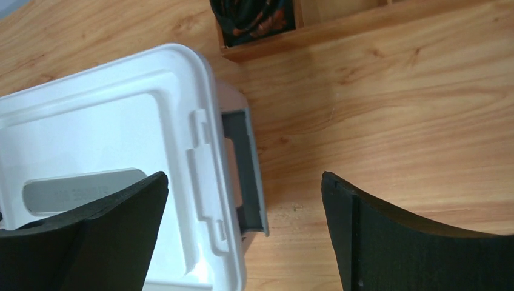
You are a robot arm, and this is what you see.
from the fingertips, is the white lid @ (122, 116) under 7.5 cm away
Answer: no
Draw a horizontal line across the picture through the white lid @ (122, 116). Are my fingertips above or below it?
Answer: below
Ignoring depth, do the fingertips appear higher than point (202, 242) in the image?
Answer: yes
